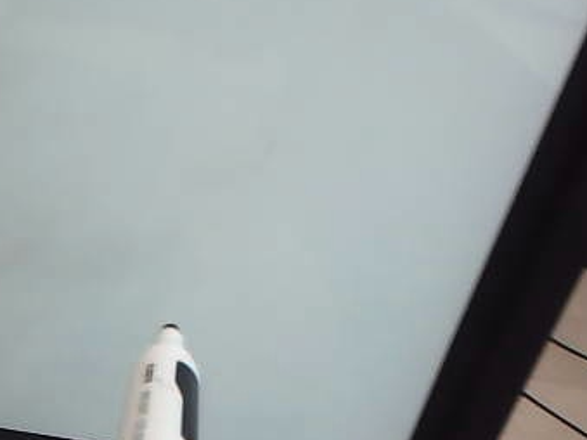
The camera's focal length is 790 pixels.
For pixel (255, 161) and pixel (321, 425), which is farther from the camera? pixel (321, 425)
Can you estimate how far pixel (324, 425) is from pixel (321, 425) (cm)? ~0.2 centimetres
Checking: how far is pixel (584, 32) from my camera right now (cm)? ~31.7 centimetres
Please identify which of pixel (324, 425) and pixel (153, 399) is nearest the camera. pixel (153, 399)
How far back from the lens is pixel (253, 26) (cm)? ~30.7 centimetres
